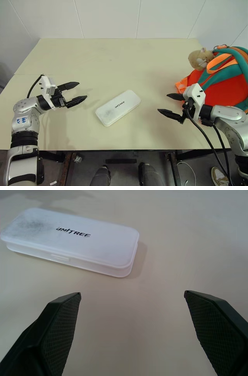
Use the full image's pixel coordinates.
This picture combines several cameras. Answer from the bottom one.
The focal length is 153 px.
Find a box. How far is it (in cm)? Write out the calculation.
Pixel: (74, 238)
Edge pixels: (8, 224), (134, 255)
Apparent span = sqrt((134 - 8)**2 + (255 - 224)**2) = 130 px
Physical span ~ 17.0 cm
Depth = focal length * physical span / apparent span = 153 * 17.0 / 130 = 20.0 cm
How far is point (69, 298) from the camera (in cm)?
8.4
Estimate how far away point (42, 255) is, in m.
0.19
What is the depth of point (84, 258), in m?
0.18
